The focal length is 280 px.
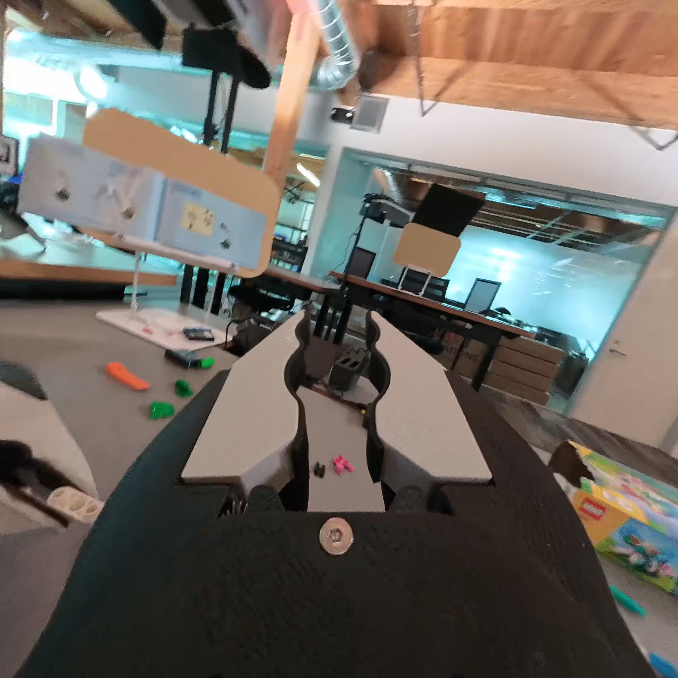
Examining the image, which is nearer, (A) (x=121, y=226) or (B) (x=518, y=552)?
(B) (x=518, y=552)

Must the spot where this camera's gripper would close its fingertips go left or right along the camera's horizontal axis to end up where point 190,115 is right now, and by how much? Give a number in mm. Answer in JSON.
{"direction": "left", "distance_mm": 2221}

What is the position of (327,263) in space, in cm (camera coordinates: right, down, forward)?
(-16.8, -113.6, 428.7)

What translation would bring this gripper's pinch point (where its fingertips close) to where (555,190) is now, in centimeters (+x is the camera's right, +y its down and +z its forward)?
(243.0, -165.1, 304.2)

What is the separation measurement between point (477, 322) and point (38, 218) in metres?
1.998

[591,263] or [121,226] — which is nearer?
[121,226]

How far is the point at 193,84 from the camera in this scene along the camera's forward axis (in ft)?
13.530

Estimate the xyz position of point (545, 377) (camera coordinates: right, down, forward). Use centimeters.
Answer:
(252.0, 47.2, 347.3)

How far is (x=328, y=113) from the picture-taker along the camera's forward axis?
3.764 metres

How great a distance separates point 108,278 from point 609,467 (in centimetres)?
99.9

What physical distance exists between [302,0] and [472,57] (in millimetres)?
1911

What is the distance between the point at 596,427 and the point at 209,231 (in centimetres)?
444.2

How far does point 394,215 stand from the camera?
1666 millimetres

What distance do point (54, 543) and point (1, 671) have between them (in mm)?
66

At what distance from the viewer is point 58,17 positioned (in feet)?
13.775

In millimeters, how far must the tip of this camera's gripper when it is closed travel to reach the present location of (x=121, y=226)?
557

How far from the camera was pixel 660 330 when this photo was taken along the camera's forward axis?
3041 millimetres

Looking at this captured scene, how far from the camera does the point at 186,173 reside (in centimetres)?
55.5

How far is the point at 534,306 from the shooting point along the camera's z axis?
341.8 centimetres

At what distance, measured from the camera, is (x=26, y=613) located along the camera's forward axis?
0.522 ft

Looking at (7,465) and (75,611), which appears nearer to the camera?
(75,611)

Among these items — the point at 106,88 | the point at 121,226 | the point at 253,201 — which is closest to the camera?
the point at 121,226

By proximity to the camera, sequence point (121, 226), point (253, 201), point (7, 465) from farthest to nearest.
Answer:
point (253, 201) → point (121, 226) → point (7, 465)

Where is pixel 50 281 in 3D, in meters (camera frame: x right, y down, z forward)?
(-0.585, -0.117, 0.577)

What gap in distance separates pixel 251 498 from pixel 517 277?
4.080m

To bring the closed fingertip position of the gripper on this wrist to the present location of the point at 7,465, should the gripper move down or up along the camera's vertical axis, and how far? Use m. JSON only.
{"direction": "down", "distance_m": 0.070}

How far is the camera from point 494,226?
355.5cm
